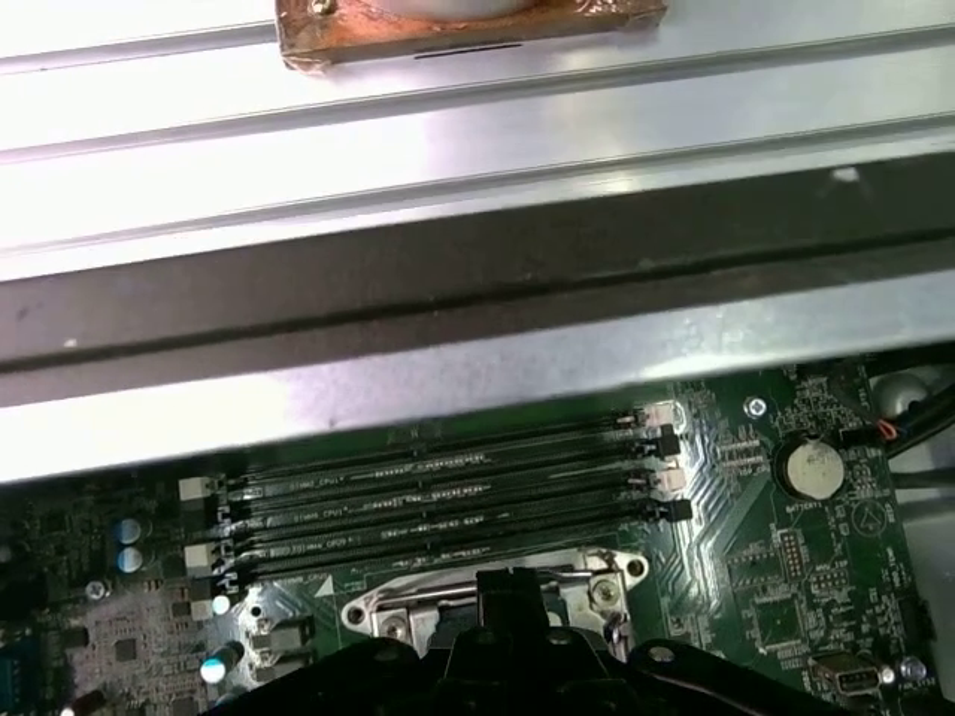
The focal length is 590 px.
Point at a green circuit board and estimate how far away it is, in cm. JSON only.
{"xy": [773, 581], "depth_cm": 20.0}
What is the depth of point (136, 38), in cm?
23.5
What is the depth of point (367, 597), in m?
0.19
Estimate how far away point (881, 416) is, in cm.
22.0
